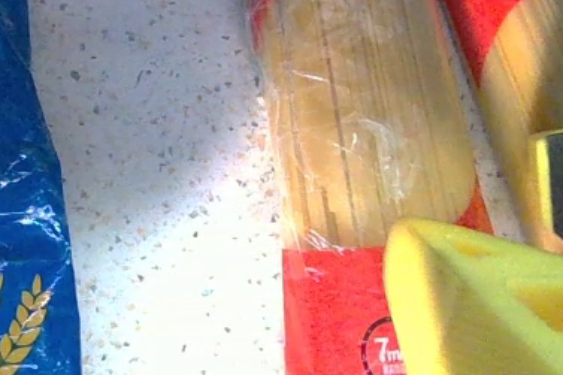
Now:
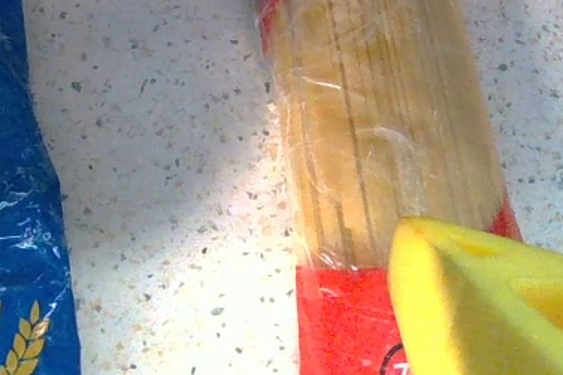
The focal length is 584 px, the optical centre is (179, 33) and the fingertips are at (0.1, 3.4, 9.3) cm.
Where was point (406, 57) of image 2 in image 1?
[388, 54]
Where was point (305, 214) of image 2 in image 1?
[293, 199]
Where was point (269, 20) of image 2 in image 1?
[260, 16]
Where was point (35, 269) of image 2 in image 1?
[36, 244]
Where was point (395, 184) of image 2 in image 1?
[377, 172]
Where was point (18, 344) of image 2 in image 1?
[21, 314]
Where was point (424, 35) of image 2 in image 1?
[404, 34]
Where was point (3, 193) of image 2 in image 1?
[7, 171]
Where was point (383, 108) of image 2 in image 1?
[366, 101]
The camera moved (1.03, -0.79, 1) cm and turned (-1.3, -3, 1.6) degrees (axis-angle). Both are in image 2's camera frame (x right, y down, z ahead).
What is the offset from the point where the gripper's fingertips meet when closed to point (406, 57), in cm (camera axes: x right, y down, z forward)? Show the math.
Match in image 1: (388, 54)
Lens distortion: small
Without the rotation = (388, 54) rotated by (1.3, 3, -1.6) degrees = (423, 35)
Shift in y = 35 - 57 = -22 px
Pixels from centre = 35 - 33 = 2 px
Depth = (focal length · move down - pixels from centre · move ahead) / shift = (584 · (-0.79) - 2 · 1) / (-22) = (-461.36 - 2) / (-22) = -463.36 / (-22) = 21.1 cm
Right of the camera = (x - centre x) · depth / focal length = (406 - 179) · 21.1 / 584 = 8.2 cm
Down from the camera = (y - centre y) · depth / focal length = (57 - 33) · 21.1 / 584 = 0.9 cm
From the fingertips = (right, down, depth) - fingertips = (8.2, 0.9, 21.1) - (0.1, 3.4, 9.3) = (8.1, -2.5, 11.8) cm
Between the fingers? no
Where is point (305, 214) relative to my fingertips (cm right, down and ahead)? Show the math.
Match in image 1: (293, 199)
Lens distortion: small
Without the rotation = (293, 199) rotated by (1.3, 3, -1.6) degrees = (329, 183)
Shift in y = 183 - 214 = -31 px
Pixels from centre = 183 - 33 = 150 px
Depth = (focal length · move down - pixels from centre · move ahead) / shift = (584 · (-0.79) - 150 · 1) / (-31) = (-461.36 - 150) / (-31) = -611.36 / (-31) = 19.7 cm
Right of the camera = (x - centre x) · depth / focal length = (305 - 179) · 19.7 / 584 = 4.3 cm
Down from the camera = (y - centre y) · depth / focal length = (214 - 33) · 19.7 / 584 = 6.1 cm
From the fingertips = (right, down, depth) - fingertips = (4.3, 6.1, 19.7) - (0.1, 3.4, 9.3) = (4.2, 2.7, 10.4) cm
Between the fingers? no
